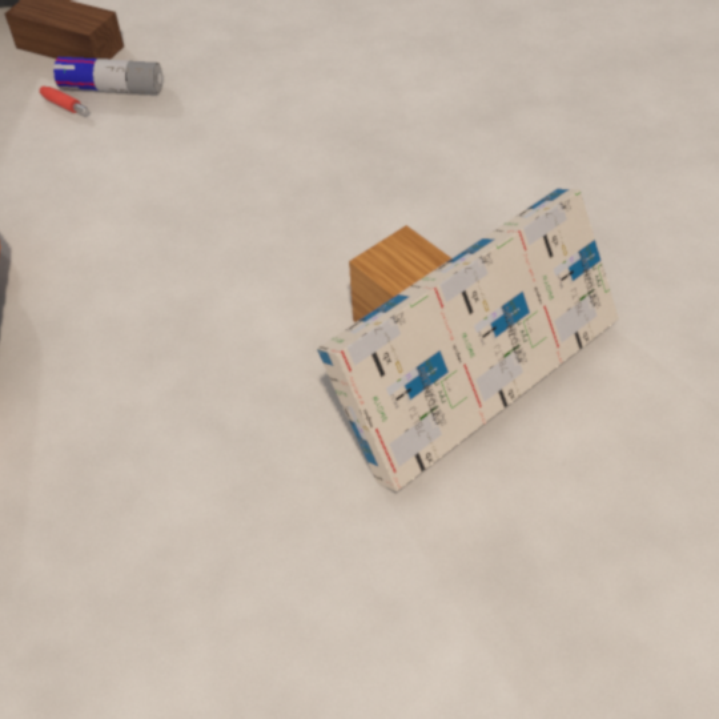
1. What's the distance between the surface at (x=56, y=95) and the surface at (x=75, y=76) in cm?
2
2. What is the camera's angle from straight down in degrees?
40
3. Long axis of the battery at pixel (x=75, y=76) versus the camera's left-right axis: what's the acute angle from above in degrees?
8
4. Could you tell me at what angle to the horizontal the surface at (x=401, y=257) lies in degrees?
0
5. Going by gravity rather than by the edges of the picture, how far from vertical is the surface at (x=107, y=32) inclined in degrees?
0
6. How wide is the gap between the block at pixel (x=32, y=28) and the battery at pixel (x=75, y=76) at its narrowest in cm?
1
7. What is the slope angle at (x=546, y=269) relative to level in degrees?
60
